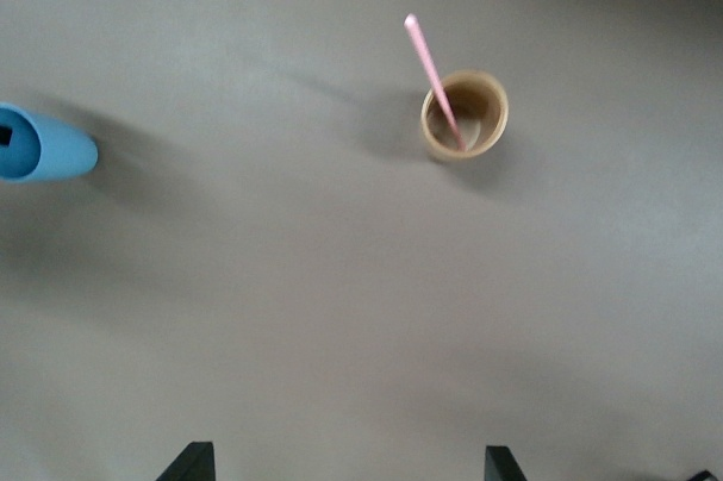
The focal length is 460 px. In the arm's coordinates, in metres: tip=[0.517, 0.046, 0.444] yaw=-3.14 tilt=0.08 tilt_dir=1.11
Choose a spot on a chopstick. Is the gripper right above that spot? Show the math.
Chopstick: pixel (431, 76)
Spot straight below the gripper: (383, 270)
Gap right in the image: about 0.048 m
Gap up in the image: about 0.199 m
Image right, in the arm's axes = (cos(yaw), sin(yaw)) = (cos(-3.14), sin(-3.14)) = (-1.000, -0.002)
Image up, in the arm's axes = (-sin(yaw), cos(yaw)) = (0.002, -1.000)
Move = gap right * image right + gap up * image up = 0.048 * (-1.000, -0.002) + 0.199 * (0.002, -1.000) = (-0.048, -0.199) m
Target = tip + move = (0.517, 0.046) + (-0.048, -0.199) = (0.469, -0.153) m
Distance to move = sqrt((-0.048)^2 + (-0.199)^2) = 0.205 m
Lined up (within 0.02 m)? 0.205 >= 0.02, so no
